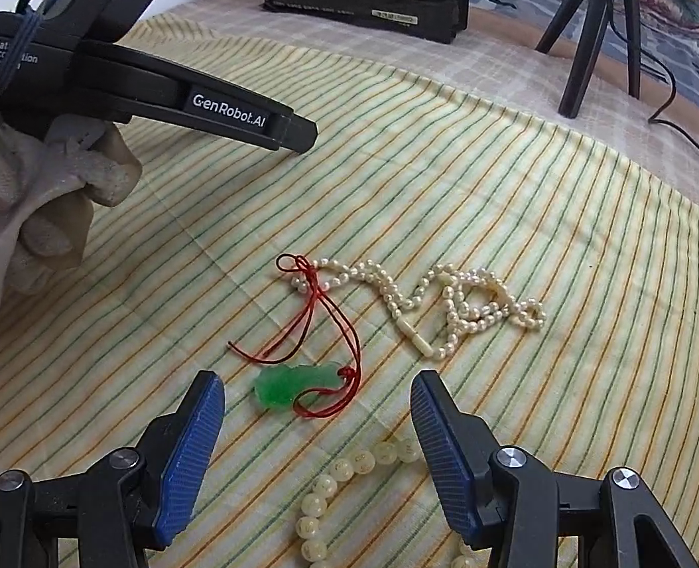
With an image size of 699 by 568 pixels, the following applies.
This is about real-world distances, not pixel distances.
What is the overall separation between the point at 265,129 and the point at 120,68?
0.195 ft

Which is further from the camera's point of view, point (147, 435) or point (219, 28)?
point (219, 28)

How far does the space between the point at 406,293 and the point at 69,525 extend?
0.138 metres

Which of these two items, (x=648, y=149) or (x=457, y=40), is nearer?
(x=648, y=149)

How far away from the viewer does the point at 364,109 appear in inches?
9.50

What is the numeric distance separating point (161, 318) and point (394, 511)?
0.375 feet

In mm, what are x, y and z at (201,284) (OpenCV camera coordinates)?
(-62, 1, 163)

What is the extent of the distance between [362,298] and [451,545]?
0.318 ft

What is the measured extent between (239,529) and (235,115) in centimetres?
13.6

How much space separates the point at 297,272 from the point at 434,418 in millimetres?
90

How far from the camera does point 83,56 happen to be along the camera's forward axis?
0.278 feet

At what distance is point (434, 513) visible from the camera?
113 millimetres

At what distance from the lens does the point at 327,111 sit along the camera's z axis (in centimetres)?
23.9

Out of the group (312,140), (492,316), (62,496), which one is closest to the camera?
(62,496)

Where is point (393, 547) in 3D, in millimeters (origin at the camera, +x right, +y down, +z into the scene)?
(15, 81, 107)

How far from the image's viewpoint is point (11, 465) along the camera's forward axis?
0.110 m

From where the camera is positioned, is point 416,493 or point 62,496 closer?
point 62,496

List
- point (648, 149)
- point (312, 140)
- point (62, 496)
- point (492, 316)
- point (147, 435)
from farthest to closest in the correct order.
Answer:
point (648, 149) > point (312, 140) > point (492, 316) > point (147, 435) > point (62, 496)

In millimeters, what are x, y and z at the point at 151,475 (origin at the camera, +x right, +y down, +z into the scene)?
(-39, 39, 69)

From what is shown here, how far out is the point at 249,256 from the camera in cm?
17.1

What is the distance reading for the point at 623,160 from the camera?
0.705 ft

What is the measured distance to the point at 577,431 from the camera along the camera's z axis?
12.6 centimetres

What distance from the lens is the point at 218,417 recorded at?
0.355 ft
